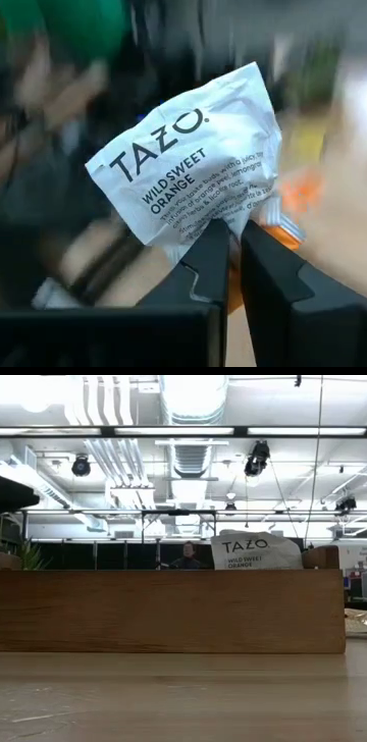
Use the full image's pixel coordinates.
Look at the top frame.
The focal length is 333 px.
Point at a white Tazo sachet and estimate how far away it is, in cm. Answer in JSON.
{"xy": [190, 153], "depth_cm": 10.2}
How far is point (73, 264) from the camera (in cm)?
69.4
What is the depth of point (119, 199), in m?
0.109
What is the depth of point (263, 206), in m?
0.108
